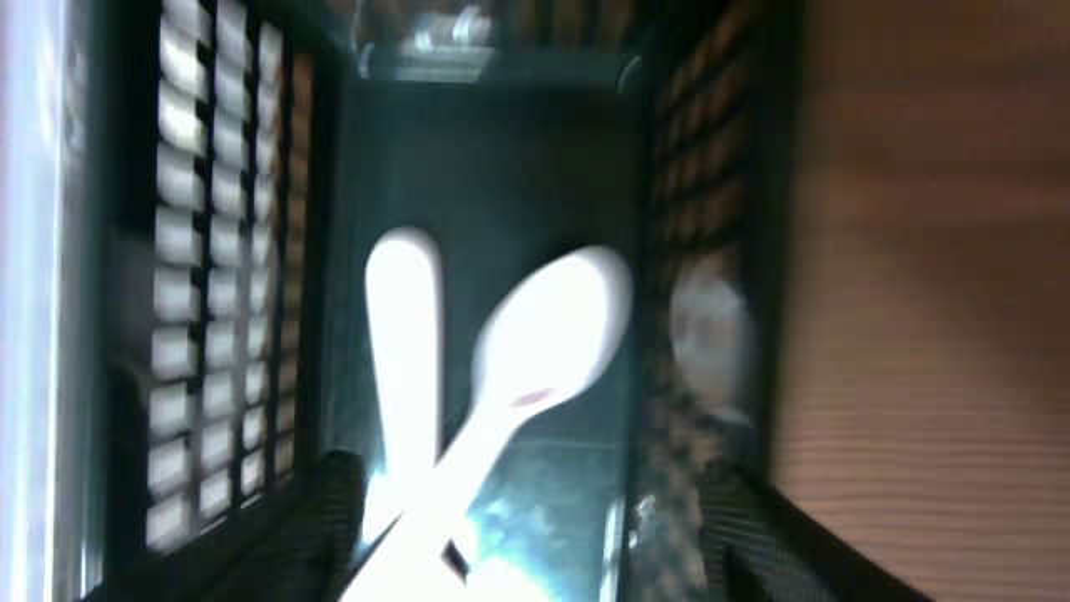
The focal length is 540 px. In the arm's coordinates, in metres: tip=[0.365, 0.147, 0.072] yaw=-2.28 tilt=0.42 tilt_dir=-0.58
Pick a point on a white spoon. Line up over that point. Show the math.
White spoon: at (547, 343)
Where the gripper would land: (545, 408)
Offset right in the image ≈ 0.000 m
Offset up in the image ≈ 0.020 m
Image right, in the arm's axes = (cos(yaw), sin(yaw)) = (cos(-2.28), sin(-2.28)) = (-0.651, -0.759)
Image up, in the arm's axes = (-sin(yaw), cos(yaw)) = (0.759, -0.651)
Move = offset right × image right + offset up × image up = 0.000 × (-0.651, -0.759) + 0.020 × (0.759, -0.651) = (0.015, -0.013) m
Target = tip + move = (0.365, 0.147) + (0.015, -0.013) = (0.380, 0.134) m
Length of the move = √(0.015² + (-0.013)²) = 0.01985 m
Lined up already (within 0.02 m)? 0.01985 < 0.02, so yes
